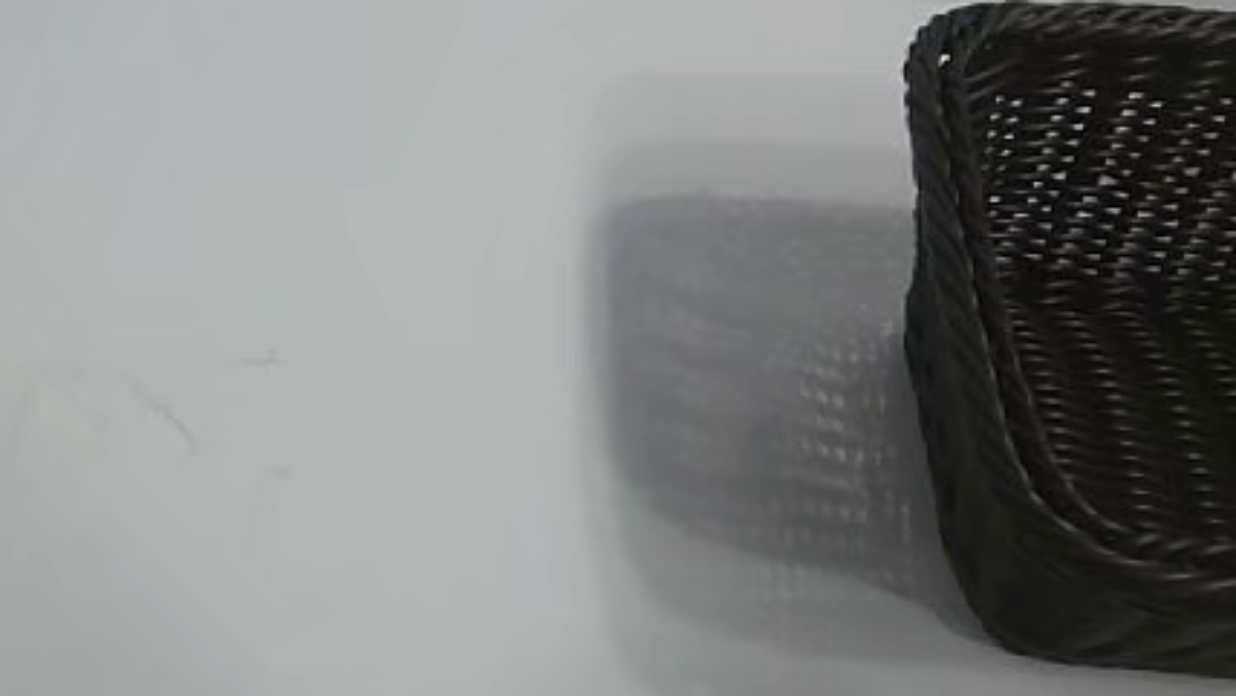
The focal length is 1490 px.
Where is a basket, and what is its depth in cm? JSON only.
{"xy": [1150, 339], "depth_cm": 47.9}
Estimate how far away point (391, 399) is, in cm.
45.4
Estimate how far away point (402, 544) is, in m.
0.42
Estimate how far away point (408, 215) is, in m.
0.51
